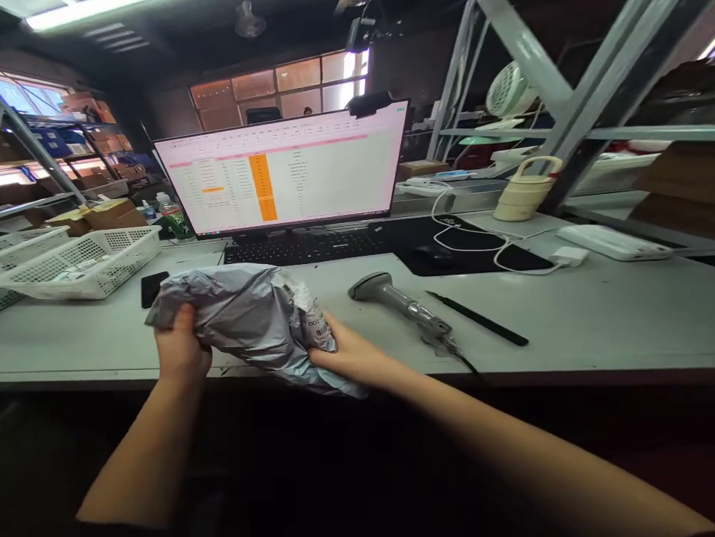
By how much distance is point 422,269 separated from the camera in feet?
2.018

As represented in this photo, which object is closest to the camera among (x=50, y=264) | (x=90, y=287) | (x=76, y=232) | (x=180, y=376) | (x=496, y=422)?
(x=180, y=376)

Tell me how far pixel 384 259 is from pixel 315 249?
0.172 m

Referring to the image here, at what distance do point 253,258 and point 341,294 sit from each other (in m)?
0.269

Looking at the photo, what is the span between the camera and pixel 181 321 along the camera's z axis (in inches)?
8.07

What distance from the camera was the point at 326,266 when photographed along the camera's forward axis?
24.18 inches

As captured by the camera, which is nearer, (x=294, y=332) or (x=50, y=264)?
(x=294, y=332)

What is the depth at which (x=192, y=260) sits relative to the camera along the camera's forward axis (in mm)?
603

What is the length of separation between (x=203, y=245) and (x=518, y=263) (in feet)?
2.711

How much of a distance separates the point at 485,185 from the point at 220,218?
98.1 cm

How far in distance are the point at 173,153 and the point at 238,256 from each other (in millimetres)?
358

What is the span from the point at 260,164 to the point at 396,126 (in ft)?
0.992

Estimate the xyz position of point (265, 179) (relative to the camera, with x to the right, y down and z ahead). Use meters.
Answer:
(-0.209, -0.289, 0.536)

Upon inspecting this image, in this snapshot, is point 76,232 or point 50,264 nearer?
point 50,264

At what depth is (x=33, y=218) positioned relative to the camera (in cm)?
69.4

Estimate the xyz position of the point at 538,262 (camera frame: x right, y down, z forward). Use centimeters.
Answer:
(34.4, -1.7, 67.5)

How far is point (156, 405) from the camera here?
19.7cm

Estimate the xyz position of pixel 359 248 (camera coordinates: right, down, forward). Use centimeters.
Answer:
(0.2, -6.8, 66.5)

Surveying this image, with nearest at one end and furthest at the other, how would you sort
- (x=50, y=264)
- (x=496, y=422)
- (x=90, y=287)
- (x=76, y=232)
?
(x=496, y=422) → (x=90, y=287) → (x=50, y=264) → (x=76, y=232)

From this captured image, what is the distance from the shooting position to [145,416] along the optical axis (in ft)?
0.633

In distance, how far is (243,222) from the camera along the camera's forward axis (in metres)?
0.592

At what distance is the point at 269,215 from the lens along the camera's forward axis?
1.975 ft
